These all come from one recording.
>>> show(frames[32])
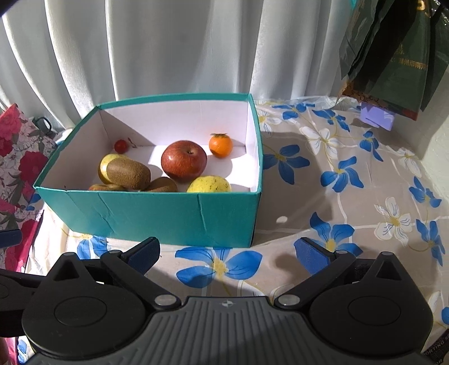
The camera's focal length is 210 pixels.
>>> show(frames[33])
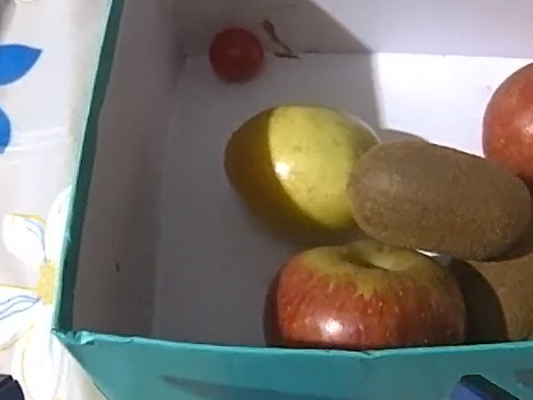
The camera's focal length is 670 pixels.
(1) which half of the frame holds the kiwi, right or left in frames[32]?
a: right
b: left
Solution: b
